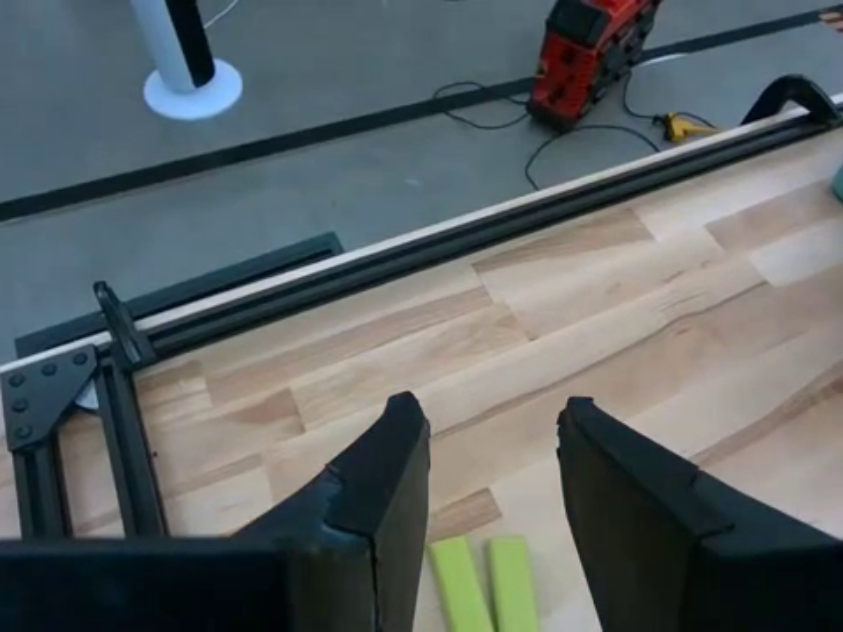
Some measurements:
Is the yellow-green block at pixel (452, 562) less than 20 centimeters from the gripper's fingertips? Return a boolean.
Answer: false
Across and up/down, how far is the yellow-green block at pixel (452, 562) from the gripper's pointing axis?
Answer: left by 0.6 centimeters, down by 21.2 centimeters
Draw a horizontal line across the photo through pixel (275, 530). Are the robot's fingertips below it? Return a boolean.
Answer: false
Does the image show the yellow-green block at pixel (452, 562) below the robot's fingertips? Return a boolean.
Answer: true
